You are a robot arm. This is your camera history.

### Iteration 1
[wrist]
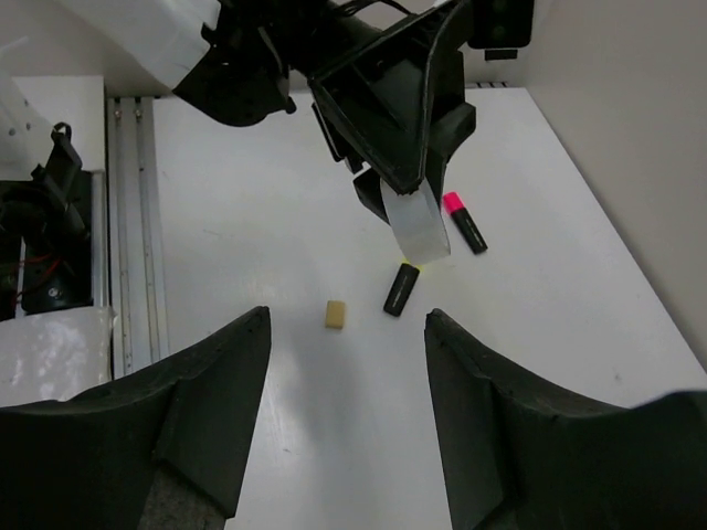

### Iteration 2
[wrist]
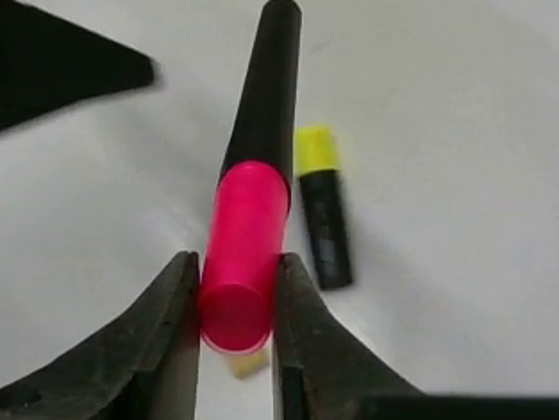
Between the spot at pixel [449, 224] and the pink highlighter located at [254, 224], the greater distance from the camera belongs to the spot at pixel [449, 224].
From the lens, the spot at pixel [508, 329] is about 399 mm away.
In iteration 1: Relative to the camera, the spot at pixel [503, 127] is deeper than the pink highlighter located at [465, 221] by 152 mm.
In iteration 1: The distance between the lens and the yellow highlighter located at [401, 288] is 569 mm.
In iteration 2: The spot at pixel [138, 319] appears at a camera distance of 105 mm.
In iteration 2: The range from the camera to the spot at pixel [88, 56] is 269 mm.
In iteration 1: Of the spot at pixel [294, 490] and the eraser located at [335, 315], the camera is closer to the spot at pixel [294, 490].
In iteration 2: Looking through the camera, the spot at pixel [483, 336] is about 401 mm away.
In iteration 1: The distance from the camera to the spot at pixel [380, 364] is 527 mm.
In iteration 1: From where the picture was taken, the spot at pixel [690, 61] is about 565 mm away.
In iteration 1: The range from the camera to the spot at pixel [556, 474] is 55 mm.
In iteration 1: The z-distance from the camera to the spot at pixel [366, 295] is 571 mm.
